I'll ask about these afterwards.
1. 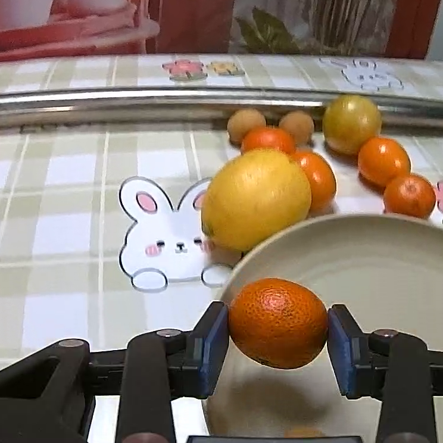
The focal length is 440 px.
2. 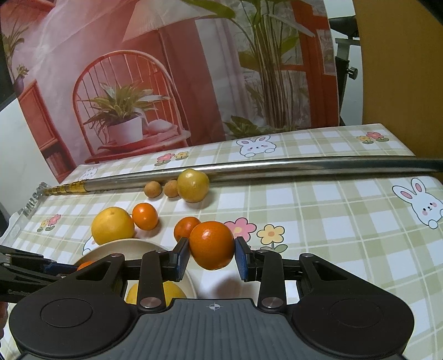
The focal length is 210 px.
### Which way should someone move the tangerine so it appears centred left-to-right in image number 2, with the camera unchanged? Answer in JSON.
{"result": "right"}

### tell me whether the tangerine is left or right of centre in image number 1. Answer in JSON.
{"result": "right"}

